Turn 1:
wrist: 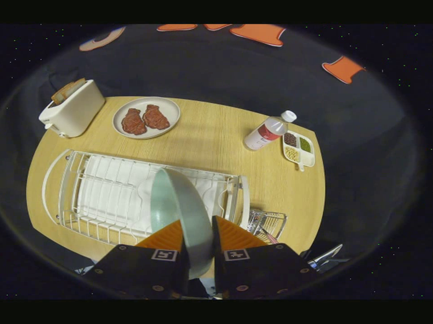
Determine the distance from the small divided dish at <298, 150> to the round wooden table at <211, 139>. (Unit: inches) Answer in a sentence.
The direct distance between the small divided dish at <298, 150> and the round wooden table at <211, 139> works out to 12.7 inches.

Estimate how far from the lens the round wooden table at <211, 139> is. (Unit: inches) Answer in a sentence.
Relative to the camera, the round wooden table at <211, 139> sits at a depth of 16.3 inches.

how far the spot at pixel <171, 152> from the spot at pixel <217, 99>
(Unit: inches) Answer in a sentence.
The distance of the spot at pixel <171, 152> from the spot at pixel <217, 99> is about 11.3 inches.

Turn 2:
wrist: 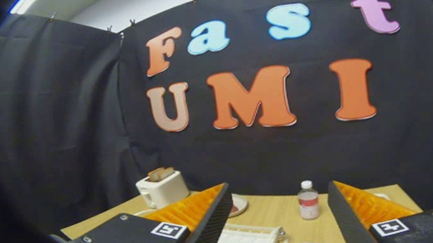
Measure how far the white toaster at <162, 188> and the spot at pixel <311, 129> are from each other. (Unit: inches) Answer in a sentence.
The distance of the white toaster at <162, 188> from the spot at pixel <311, 129> is about 24.5 inches.

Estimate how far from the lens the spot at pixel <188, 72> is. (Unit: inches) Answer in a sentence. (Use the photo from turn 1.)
From the lens, the spot at pixel <188, 72> is about 14.8 inches away.

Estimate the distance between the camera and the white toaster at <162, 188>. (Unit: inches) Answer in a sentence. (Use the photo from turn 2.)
The camera sees the white toaster at <162, 188> at a depth of 29.8 inches.

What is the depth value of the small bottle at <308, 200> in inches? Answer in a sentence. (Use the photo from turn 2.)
Along the camera's viewing axis, the small bottle at <308, 200> is 20.1 inches out.

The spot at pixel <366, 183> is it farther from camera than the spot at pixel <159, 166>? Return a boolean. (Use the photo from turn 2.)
false

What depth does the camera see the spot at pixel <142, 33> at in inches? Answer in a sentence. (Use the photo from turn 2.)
From where the picture was taken, the spot at pixel <142, 33> is about 42.5 inches away.

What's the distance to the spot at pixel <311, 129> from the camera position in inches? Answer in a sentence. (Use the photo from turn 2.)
As far as I can tell, the spot at pixel <311, 129> is 27.5 inches from the camera.

